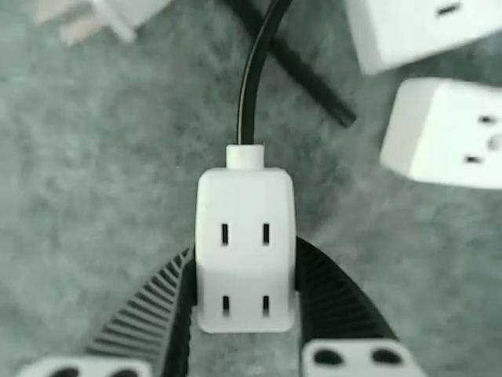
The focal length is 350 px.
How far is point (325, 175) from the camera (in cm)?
12.9
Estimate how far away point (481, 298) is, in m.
0.152
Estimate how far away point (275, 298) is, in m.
0.104
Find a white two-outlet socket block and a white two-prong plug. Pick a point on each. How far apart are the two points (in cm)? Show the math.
White two-outlet socket block: at (443, 137), depth: about 10.3 cm
White two-prong plug: at (122, 16), depth: about 10.2 cm
Gap across the image: about 9.9 cm
Depth gap = 10.3 - 10.2 = 0.1 cm
Distance = sqrt(gap across the image^2 + depth gap^2) = sqrt(9.9^2 + 0.1^2) = 9.9 cm
